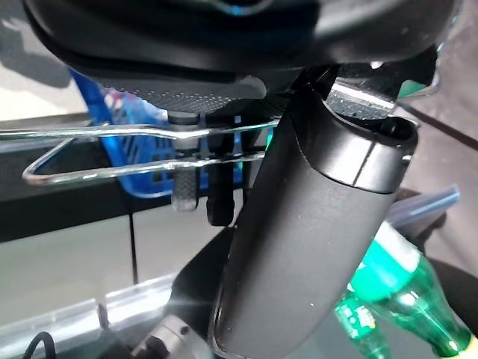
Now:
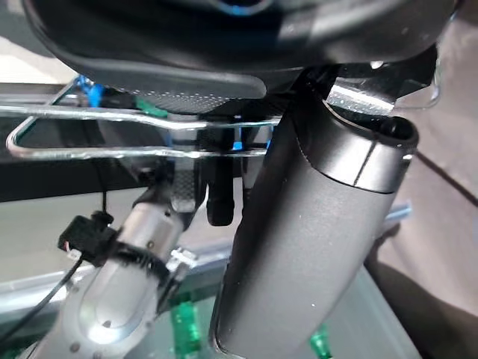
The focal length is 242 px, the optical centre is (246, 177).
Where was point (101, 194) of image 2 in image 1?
[127, 216]
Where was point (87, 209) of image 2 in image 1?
[116, 233]
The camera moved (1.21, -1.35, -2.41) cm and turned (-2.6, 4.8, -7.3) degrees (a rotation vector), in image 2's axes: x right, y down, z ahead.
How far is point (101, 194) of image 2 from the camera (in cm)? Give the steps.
Same point in image 1: (127, 216)
Lens distortion: small
Without the rotation = (127, 216) rotated by (2.6, -4.8, 7.3) degrees = (98, 189)
Shift in y = 189 − 194 = -5 px, too small to triangulate
Estimated depth ≈ 66.2 cm
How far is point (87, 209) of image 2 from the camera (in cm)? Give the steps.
Same point in image 1: (116, 233)
Lens distortion: small
Without the rotation = (116, 233) rotated by (2.6, -4.8, 7.3) degrees = (84, 205)
Shift in y = 205 − 209 = -4 px, too small to triangulate
Estimated depth ≈ 62.1 cm
